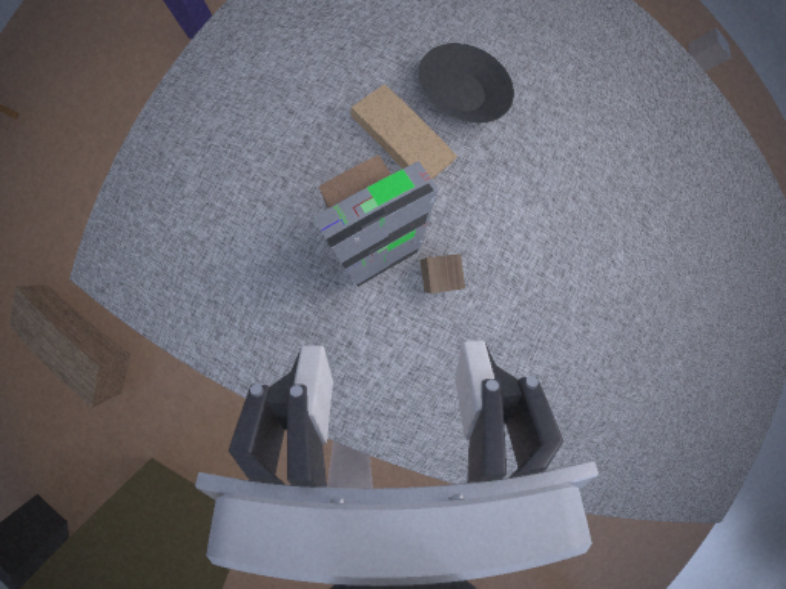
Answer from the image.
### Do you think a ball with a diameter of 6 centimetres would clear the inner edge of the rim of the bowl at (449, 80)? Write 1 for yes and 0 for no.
1

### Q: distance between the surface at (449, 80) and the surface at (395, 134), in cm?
~13 centimetres

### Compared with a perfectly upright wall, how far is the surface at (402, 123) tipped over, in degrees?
~90 deg

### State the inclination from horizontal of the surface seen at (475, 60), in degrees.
~42 deg

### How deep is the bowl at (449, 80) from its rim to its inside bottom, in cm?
~3 centimetres

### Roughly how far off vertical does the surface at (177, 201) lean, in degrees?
~90 deg

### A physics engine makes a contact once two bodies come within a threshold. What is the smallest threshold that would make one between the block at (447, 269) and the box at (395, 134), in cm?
~9 centimetres

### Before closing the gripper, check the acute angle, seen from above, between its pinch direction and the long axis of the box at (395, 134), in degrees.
~49 deg

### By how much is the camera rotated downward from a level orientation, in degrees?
~83 deg

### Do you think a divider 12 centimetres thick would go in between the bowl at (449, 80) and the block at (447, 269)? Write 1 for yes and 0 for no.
1

